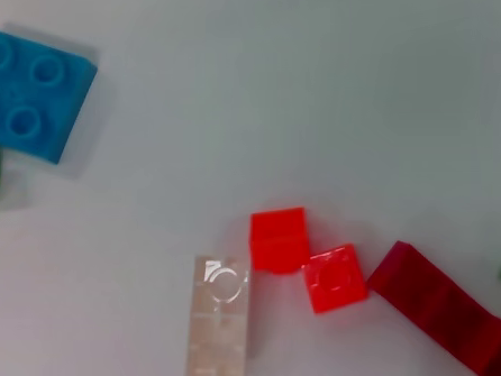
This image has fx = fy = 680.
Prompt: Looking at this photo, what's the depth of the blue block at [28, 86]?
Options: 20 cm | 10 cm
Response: 20 cm

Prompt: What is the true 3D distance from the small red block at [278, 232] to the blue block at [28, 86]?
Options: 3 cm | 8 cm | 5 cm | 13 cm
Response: 8 cm

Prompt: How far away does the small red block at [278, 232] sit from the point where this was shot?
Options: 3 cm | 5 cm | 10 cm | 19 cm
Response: 19 cm

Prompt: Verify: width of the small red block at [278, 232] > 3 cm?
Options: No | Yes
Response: No

